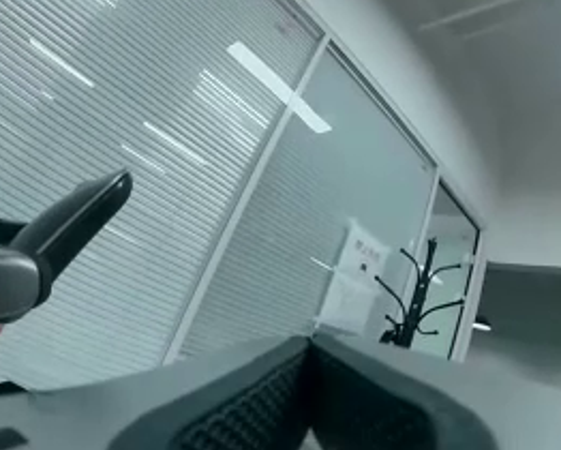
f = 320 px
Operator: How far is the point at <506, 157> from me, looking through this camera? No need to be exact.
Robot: I'd say 253 cm.
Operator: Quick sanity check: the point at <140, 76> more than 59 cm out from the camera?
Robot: yes
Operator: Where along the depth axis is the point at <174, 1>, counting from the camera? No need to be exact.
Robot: 92 cm.
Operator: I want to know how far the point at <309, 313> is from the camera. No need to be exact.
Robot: 130 cm or so.
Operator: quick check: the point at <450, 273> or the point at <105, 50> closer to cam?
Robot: The point at <105, 50>, it seems.
